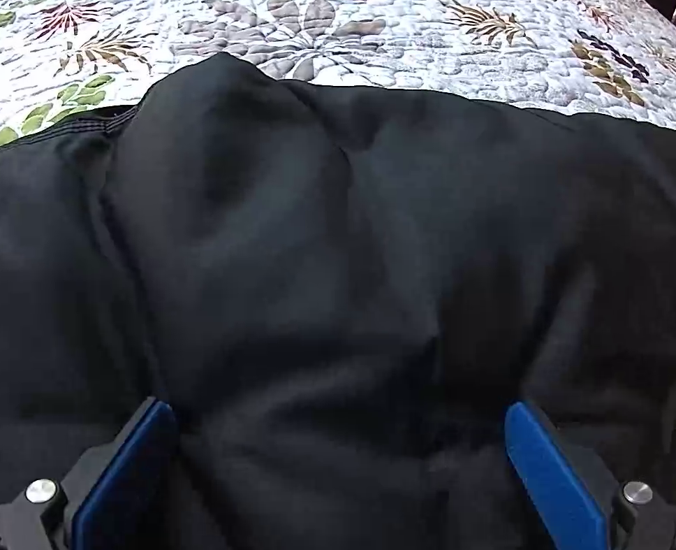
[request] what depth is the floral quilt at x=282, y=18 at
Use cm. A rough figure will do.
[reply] 29 cm
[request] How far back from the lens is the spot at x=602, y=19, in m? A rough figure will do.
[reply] 0.37 m
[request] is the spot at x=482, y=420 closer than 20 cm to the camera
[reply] Yes
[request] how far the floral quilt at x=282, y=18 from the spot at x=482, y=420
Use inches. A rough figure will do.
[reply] 12 in
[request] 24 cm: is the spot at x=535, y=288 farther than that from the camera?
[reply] No
